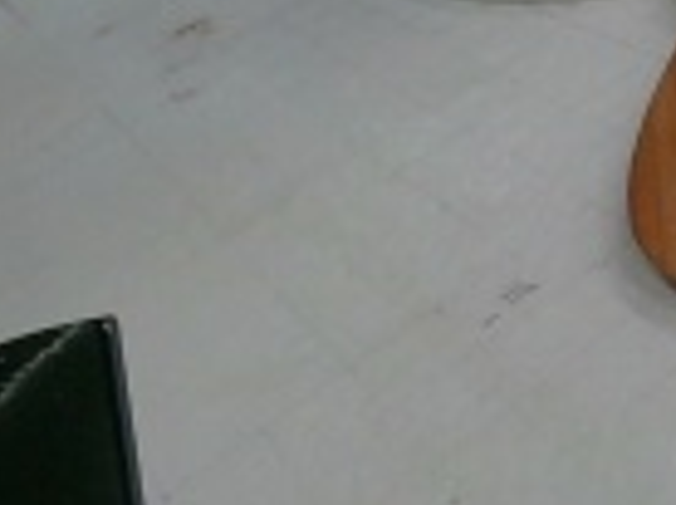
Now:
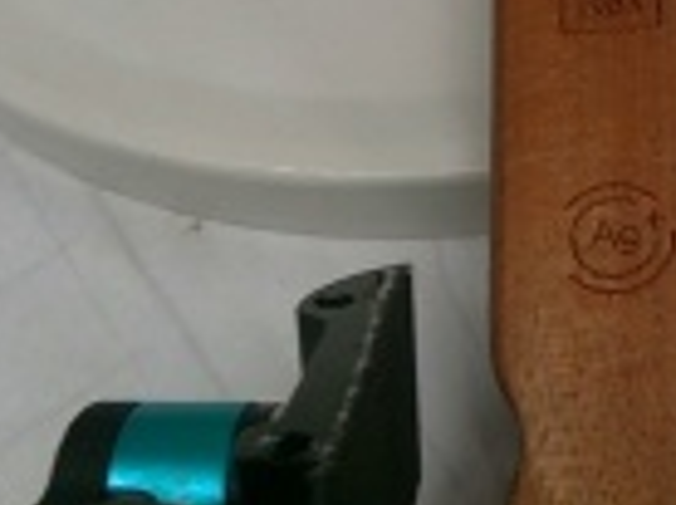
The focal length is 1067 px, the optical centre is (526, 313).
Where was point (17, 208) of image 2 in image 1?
[499, 15]
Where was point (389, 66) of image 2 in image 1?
out of view
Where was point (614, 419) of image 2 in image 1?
out of view
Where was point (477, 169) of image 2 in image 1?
out of view
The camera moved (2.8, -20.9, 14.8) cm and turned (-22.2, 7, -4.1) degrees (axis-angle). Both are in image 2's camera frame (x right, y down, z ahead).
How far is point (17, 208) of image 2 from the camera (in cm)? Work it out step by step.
In image 1: (499, 15)
Lens distortion: small
With the camera's turn undone = (499, 15) rotated by (22.2, -7, 4.1) degrees = (389, -529)
Shift in y = -529 − 208 = -737 px
Pixels from centre = -529 − 313 = -842 px
Depth = (focal length × move down − pixels from centre × move ahead) ÷ shift = (1067 × (-20.9) − (-842) × 14.8) ÷ (-737) = (-22300.3 − (-12461.6)) ÷ (-737) = -9838.7 ÷ (-737) = 13.3 cm
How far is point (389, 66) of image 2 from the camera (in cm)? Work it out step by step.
In image 1: out of view, so can't triangulate
Depth by eye ≈ 12.3 cm
